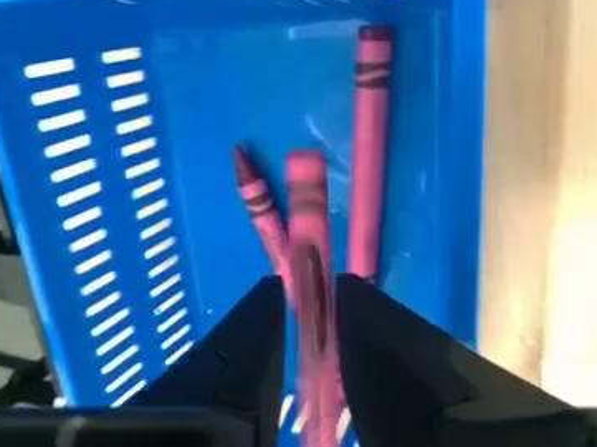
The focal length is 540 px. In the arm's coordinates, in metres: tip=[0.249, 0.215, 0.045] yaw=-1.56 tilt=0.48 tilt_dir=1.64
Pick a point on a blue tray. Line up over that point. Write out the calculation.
Blue tray: at (53, 149)
Where the gripper would land: (375, 218)
Error right in the picture ≈ -0.075 m
Error up in the picture ≈ 0.019 m
Picture right, in the arm's axes = (cos(yaw), sin(yaw)) = (cos(-1.56), sin(-1.56)) = (0.011, -1.000)
Picture up, in the arm's axes = (-sin(yaw), cos(yaw)) = (1.000, 0.011)
Move = error right · picture right + error up · picture up = -0.075 · (0.011, -1.000) + 0.019 · (1.000, 0.011) = (0.018, 0.075) m
New position = tip + move = (0.249, 0.215) + (0.018, 0.075) = (0.267, 0.290) m
Length of the move = √(0.018² + 0.075²) = 0.077 m
Lined up before the move (within 0.02 m)? 0.077 ≥ 0.02, so no
